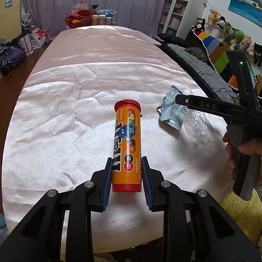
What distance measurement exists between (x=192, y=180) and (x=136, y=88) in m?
0.22

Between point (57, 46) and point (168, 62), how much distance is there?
0.47 meters

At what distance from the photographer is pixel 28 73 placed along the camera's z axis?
853 millimetres

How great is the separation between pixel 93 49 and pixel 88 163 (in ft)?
1.31

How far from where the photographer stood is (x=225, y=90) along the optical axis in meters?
0.83

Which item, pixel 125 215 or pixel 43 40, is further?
pixel 43 40

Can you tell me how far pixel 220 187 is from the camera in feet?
0.56

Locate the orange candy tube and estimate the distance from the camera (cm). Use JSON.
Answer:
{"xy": [126, 149], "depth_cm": 10.9}

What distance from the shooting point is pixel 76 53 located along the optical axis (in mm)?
334

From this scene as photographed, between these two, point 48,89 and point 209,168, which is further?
point 48,89

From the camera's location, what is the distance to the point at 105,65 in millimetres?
305

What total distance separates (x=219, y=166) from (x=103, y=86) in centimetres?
29.6

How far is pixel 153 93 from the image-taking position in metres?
0.27

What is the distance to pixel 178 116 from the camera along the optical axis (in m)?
0.22

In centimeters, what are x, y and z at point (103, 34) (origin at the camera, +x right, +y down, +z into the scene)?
(-14.1, -51.6, 50.7)

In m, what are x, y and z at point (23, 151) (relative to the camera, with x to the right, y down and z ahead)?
(-0.174, 0.033, 0.144)

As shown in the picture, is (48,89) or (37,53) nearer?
(48,89)

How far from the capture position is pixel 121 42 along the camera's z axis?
1.490 ft
